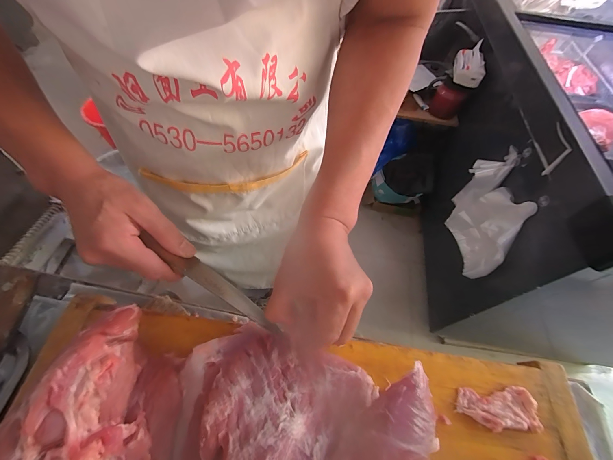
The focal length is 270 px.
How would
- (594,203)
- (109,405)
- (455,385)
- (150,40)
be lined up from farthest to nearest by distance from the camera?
(594,203)
(455,385)
(109,405)
(150,40)

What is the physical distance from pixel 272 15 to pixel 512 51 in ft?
3.342

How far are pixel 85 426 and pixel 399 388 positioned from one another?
0.254 metres

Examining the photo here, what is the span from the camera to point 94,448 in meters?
0.195

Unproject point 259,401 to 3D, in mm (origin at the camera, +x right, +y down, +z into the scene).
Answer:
(-41, 150, 232)

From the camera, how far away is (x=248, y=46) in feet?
0.746

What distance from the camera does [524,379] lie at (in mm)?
301

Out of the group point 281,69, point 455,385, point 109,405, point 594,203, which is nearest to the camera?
point 109,405

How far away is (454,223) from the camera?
0.905 m

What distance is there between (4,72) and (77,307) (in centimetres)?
24.9

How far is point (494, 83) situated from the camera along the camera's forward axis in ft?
3.357

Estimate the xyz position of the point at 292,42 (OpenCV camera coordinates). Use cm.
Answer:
(-1.3, -17.9, 25.3)

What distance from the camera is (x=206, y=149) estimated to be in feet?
1.035

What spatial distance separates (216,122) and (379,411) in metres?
0.322

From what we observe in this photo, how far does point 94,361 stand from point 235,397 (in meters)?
0.120

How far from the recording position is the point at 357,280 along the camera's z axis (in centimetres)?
23.9

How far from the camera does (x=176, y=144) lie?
31.0 centimetres

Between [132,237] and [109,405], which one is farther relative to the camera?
[132,237]

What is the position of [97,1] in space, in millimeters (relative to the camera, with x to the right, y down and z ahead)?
(-124, -135, 158)

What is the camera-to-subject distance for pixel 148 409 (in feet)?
0.757

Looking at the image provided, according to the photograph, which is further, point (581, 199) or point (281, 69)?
point (581, 199)

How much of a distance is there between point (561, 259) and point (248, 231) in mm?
681

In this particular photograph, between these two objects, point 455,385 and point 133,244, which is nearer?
point 133,244
